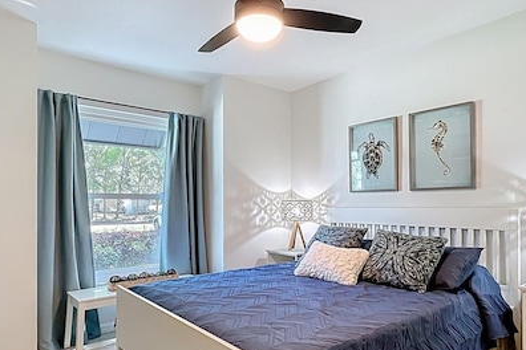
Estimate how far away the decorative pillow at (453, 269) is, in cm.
239.6
